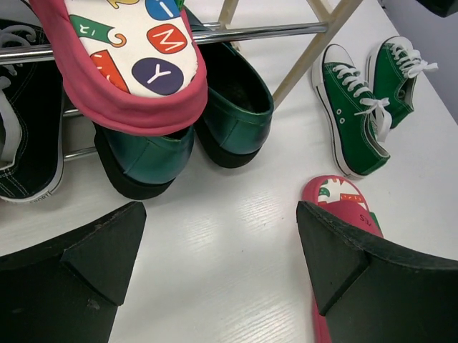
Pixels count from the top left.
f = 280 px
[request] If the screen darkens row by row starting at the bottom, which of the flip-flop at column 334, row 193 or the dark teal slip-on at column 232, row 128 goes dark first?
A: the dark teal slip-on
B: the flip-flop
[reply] B
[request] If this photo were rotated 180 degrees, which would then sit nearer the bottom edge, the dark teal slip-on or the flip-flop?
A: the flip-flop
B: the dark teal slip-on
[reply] B
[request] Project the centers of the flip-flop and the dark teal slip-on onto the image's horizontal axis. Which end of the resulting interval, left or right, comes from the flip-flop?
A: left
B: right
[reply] B
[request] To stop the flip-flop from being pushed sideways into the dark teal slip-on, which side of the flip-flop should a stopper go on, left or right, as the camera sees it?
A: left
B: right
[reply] A
